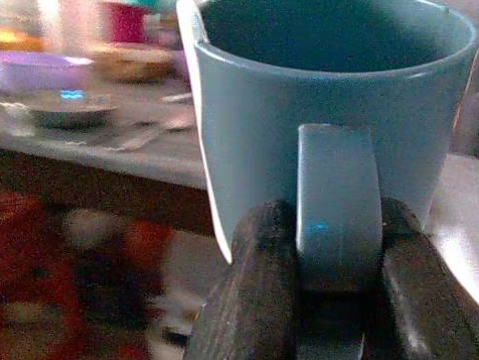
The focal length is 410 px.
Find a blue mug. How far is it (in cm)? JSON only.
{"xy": [328, 87], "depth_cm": 7.9}
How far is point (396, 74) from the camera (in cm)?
8.1
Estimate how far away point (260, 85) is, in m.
0.083
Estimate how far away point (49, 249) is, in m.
0.877
